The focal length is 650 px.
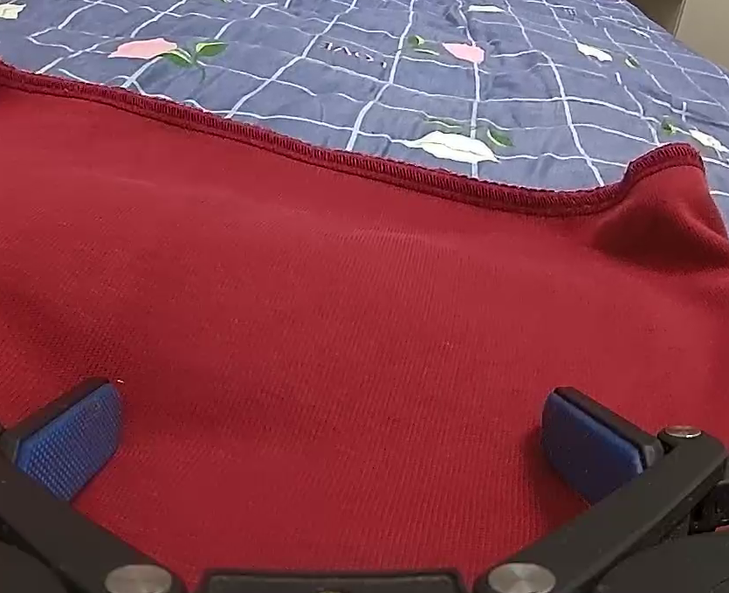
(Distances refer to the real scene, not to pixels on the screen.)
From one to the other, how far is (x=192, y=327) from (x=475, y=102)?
343 millimetres

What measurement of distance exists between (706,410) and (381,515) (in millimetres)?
100

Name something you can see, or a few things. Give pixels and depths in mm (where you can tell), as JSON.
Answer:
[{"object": "red garment", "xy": [237, 271], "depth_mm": 171}, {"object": "blue checked bedspread", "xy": [585, 71]}]

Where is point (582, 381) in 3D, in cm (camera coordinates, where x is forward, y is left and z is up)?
(17.3, -6.0, -2.4)

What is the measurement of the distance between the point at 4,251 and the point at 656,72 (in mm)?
697

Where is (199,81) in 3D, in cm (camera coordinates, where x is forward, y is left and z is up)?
(37.2, 9.9, 12.9)

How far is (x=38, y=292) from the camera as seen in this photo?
0.495ft

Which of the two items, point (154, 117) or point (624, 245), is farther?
point (154, 117)

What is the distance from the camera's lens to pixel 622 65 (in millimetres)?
656

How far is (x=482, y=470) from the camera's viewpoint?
14.9 centimetres

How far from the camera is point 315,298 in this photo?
0.571ft

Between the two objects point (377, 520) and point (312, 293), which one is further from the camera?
point (312, 293)

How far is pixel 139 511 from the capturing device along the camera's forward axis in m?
0.12

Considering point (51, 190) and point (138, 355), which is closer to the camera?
point (138, 355)

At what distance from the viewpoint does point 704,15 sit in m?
1.45

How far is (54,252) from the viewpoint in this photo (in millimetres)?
160

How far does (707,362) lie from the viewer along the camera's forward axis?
183 millimetres

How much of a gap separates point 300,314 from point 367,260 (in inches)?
1.18
